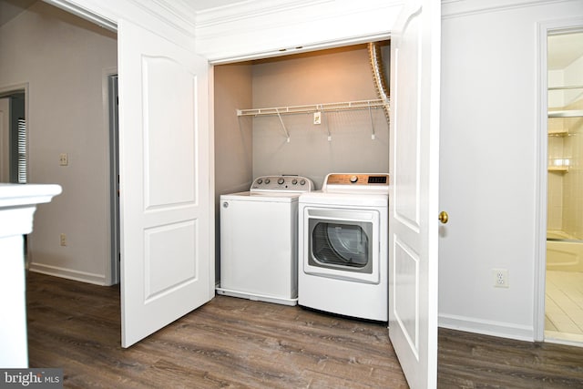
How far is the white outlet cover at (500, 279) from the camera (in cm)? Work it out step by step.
Endpoints: (500, 268), (500, 287)
Real size ≈ 12.0 cm
Apparent size = 287 − 268 = 19 px
Focal length ≈ 320 px
Depth = focal length × real size ÷ apparent size = 320 × 12.0 ÷ 19 = 202.1 cm
